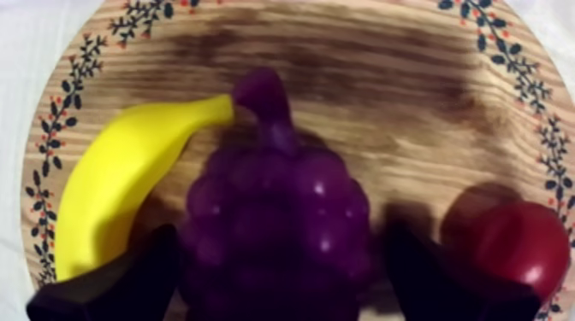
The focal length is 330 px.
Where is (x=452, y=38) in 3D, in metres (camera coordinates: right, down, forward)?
(0.065, -0.052, 0.122)

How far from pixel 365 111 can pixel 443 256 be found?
0.066 m

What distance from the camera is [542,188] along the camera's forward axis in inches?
4.79

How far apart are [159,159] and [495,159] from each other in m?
0.138

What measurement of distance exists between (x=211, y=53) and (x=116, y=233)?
0.084 m

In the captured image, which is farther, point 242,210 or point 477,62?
point 477,62

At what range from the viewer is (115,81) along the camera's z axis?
13.2cm

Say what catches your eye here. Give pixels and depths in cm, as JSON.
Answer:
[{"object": "wooden board", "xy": [368, 103], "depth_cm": 13.1}, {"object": "banana", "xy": [121, 180], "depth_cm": 11.1}]

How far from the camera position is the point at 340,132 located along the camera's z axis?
0.133 metres

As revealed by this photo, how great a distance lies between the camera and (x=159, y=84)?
5.23 inches

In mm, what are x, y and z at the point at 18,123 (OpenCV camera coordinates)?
(-160, -22, 141)

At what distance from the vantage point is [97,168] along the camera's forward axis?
0.356ft

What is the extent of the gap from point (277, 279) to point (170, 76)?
0.315 ft

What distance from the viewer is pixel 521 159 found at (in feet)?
0.404

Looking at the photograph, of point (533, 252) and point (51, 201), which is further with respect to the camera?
point (51, 201)

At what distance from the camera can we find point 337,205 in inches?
3.41

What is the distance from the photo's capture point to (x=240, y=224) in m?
0.085
